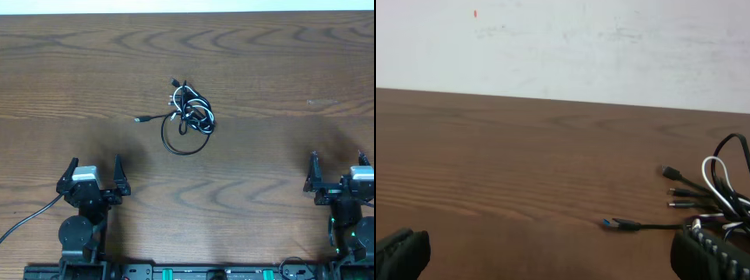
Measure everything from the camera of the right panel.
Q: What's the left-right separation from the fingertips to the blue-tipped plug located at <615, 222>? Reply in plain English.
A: The lateral shift required before the jaws line up with the blue-tipped plug located at <615, 222> is 7.1 cm right.
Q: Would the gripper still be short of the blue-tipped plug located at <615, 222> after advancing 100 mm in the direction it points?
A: Yes.
